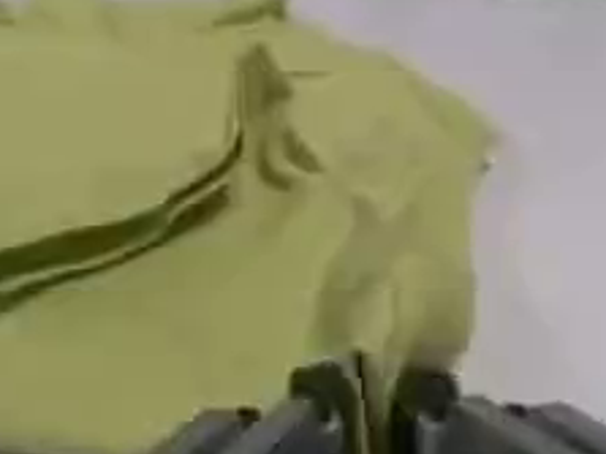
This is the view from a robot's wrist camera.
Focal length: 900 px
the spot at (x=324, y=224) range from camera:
31 centimeters.
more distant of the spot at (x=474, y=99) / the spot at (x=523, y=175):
The spot at (x=474, y=99).
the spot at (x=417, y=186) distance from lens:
35 centimeters.
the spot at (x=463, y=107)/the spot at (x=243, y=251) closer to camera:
The spot at (x=243, y=251).
